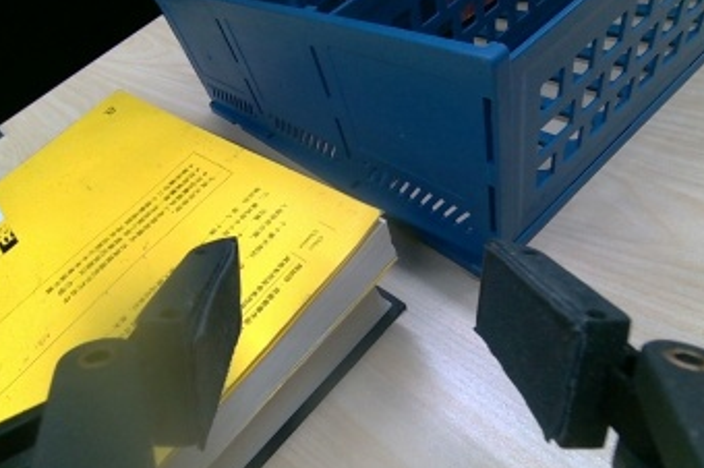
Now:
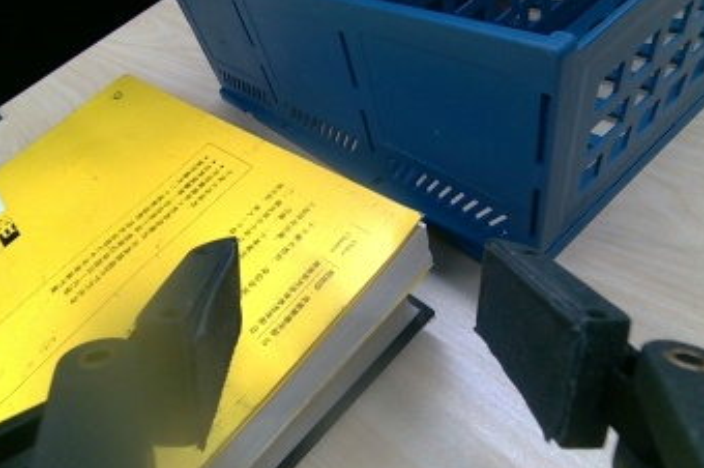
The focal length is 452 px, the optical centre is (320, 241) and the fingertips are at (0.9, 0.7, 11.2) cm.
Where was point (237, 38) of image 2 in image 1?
[222, 54]
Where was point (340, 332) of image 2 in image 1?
[307, 320]
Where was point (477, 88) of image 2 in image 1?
[431, 94]
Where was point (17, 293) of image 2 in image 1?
[15, 295]
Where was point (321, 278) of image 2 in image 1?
[290, 272]
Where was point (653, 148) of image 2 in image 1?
[610, 147]
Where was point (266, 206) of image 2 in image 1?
[243, 208]
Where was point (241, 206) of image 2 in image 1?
[221, 209]
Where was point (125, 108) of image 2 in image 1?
[117, 122]
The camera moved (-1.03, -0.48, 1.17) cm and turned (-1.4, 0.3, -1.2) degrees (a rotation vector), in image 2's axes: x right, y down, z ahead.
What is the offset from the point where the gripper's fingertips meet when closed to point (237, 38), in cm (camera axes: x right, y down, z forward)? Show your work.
Match in image 1: (222, 54)
Lens distortion: small
Corrected for the turn = (222, 54) rotated by (1.4, -0.3, 1.2) degrees = (223, 39)
Parallax in x = 223 − 237 = -14 px
Pixels from centre = 223 − 320 = -97 px
Depth = (focal length × move right − pixels from centre × move ahead) ÷ parallax = (452 × (-1.03) − (-97) × 1.17) ÷ (-14) = (-465.56 − (-113.49)) ÷ (-14) = -352.07 ÷ (-14) = 25.1 cm
Right of the camera = (x − centre x) × depth ÷ focal length = (237 − 320) × 25.1 ÷ 452 = -4.6 cm
Down from the camera = (y − centre y) × depth ÷ focal length = (38 − 241) × 25.1 ÷ 452 = -11.3 cm
Offset = (right, down, depth) − fingertips = (-4.6, -11.3, 25.1) − (0.9, 0.7, 11.2) = (-5.5, -12.0, 13.9) cm
Between the fingers? no
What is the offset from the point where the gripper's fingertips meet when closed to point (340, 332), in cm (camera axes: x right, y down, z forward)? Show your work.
Match in image 1: (307, 320)
Lens distortion: small
Corrected for the turn = (307, 320) rotated by (1.4, -0.3, 1.2) degrees = (303, 308)
Parallax in x = 303 − 340 = -37 px
Pixels from centre = 303 − 320 = -17 px
Depth = (focal length × move right − pixels from centre × move ahead) ÷ parallax = (452 × (-1.03) − (-17) × 1.17) ÷ (-37) = (-465.56 − (-19.89)) ÷ (-37) = -445.67 ÷ (-37) = 12.0 cm
Right of the camera = (x − centre x) × depth ÷ focal length = (340 − 320) × 12.0 ÷ 452 = 0.5 cm
Down from the camera = (y − centre y) × depth ÷ focal length = (332 − 241) × 12.0 ÷ 452 = 2.4 cm
Offset = (right, down, depth) − fingertips = (0.5, 2.4, 12.0) − (0.9, 0.7, 11.2) = (-0.4, 1.7, 0.8) cm
Between the fingers? no
